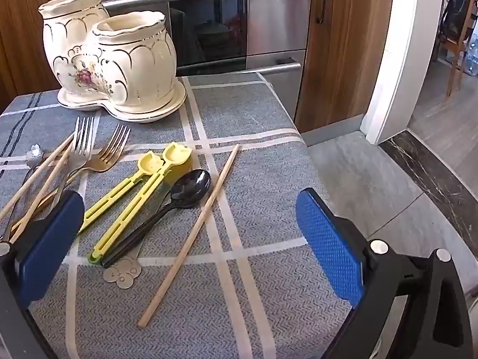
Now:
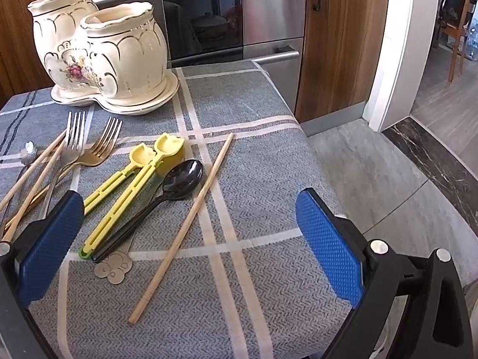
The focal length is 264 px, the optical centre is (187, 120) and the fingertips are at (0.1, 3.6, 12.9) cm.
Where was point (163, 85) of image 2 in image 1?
[171, 95]
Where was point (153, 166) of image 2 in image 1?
[162, 174]
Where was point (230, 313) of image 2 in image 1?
[236, 317]
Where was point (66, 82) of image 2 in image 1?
[74, 87]
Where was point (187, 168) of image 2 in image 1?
[195, 178]
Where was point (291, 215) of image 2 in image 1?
[294, 225]
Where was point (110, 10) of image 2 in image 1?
[122, 17]
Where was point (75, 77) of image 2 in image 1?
[84, 82]
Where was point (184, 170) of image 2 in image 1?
[192, 180]
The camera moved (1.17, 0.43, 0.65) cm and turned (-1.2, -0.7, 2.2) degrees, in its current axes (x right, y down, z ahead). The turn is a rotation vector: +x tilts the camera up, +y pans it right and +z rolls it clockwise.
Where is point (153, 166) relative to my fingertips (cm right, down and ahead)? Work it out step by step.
Match in image 1: (162, 174)
Lens distortion: small
With the camera's turn undone = (162, 174) rotated by (1.2, 0.7, -2.2) degrees = (167, 169)
Disparity in x = 167 - 153 = 14 px
Pixels from centre = 167 - 187 = -20 px
Depth = (focal length × move right - pixels from centre × move ahead) / disparity = (264 × 1.17 - (-20) × 0.65) / 14 = (308.88 - (-13)) / 14 = 321.88 / 14 = 23.0 cm
Right of the camera = (x - centre x) × depth / focal length = (153 - 187) × 23.0 / 264 = -3.0 cm
Down from the camera = (y - centre y) × depth / focal length = (166 - 120) × 23.0 / 264 = 4.0 cm
From the fingertips = (right, down, depth) - fingertips = (-3.0, 4.0, 23.0) - (0.1, 3.6, 12.9) = (-3.1, 0.4, 10.1) cm
Between the fingers? no
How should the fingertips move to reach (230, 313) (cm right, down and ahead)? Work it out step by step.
Match in image 1: (236, 317)
Lens distortion: too large to triangulate
Depth ≈ 12.9 cm
Right of the camera ≈ 2.6 cm
Down from the camera ≈ 11.8 cm
From the fingertips = (right, down, depth) - fingertips = (2.6, 11.8, 12.9) - (0.1, 3.6, 12.9) = (2.5, 8.2, 0.0) cm
Between the fingers? no
